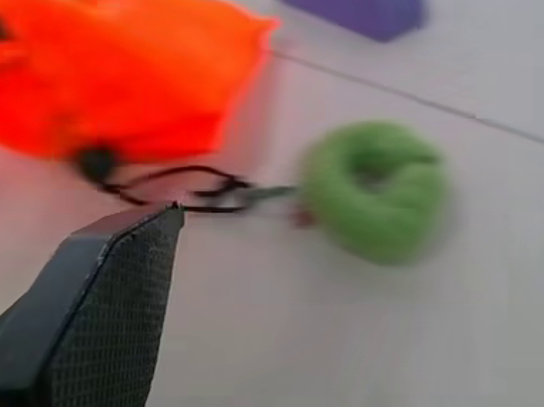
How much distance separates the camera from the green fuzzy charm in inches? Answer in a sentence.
Looking through the camera, the green fuzzy charm is about 9.3 in away.

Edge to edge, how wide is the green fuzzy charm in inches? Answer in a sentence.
The estimated width of the green fuzzy charm is 2.3 in.

